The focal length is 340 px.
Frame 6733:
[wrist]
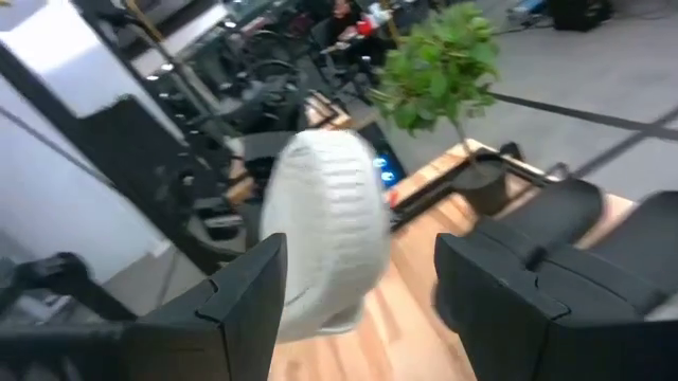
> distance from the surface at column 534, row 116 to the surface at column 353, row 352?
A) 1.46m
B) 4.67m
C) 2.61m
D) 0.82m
C
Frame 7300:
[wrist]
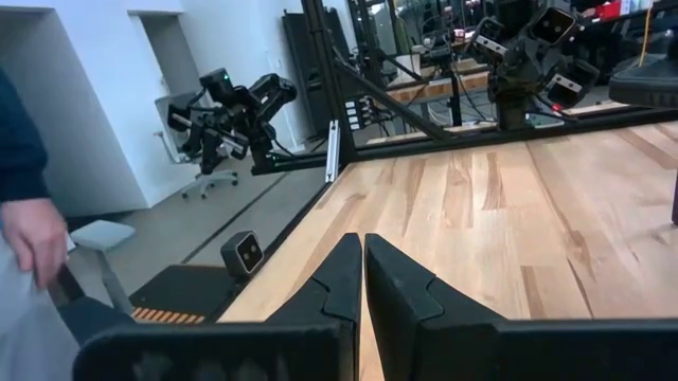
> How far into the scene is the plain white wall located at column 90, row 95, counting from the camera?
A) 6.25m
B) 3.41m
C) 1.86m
B
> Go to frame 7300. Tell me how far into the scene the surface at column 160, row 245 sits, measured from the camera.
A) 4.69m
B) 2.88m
B
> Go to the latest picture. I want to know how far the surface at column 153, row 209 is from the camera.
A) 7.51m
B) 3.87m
B
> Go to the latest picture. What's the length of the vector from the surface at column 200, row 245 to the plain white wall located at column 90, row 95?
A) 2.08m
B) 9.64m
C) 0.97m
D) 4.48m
A
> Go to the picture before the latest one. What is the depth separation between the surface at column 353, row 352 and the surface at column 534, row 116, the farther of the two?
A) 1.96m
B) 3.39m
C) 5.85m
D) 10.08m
A
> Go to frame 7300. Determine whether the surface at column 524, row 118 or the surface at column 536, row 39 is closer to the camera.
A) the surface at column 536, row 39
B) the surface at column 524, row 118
A
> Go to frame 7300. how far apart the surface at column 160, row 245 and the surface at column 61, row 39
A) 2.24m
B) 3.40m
A
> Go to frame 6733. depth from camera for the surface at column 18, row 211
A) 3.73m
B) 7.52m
A
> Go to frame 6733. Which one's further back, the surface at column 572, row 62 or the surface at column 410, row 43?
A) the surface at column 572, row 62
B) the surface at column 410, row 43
A
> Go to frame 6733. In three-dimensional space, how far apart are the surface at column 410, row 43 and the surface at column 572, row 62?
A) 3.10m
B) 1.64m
A
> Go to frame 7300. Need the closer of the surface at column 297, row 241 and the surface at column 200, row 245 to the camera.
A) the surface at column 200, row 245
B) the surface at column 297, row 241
B
